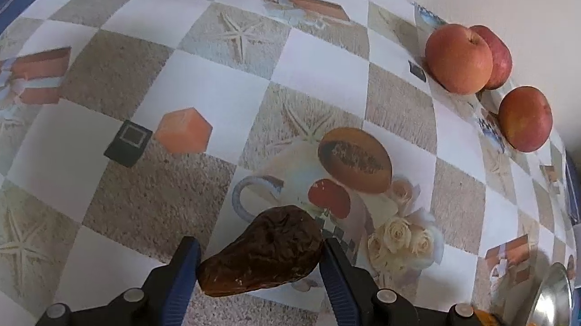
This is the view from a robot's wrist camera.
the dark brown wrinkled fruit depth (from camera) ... 106 mm
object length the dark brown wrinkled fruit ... 53 mm
